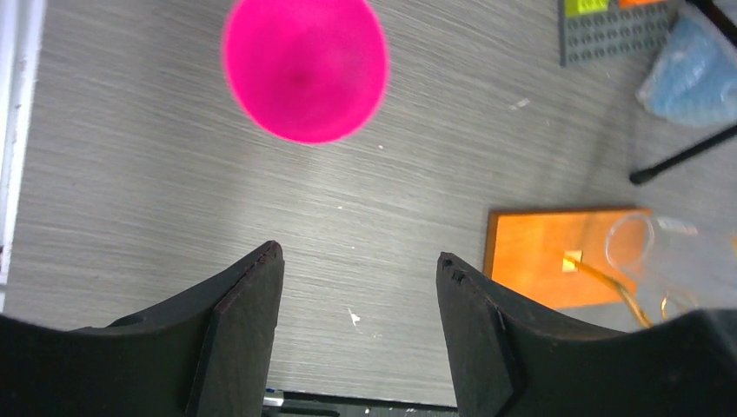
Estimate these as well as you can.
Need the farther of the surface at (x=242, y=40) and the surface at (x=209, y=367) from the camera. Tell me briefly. The surface at (x=242, y=40), by depth.
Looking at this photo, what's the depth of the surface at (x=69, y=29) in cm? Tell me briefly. The surface at (x=69, y=29) sits about 29.5cm away.
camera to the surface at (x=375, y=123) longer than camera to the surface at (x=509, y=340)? yes
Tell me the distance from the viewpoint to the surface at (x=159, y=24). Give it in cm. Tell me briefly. 30.8cm.
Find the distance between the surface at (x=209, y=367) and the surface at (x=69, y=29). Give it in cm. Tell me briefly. approx 34.5cm
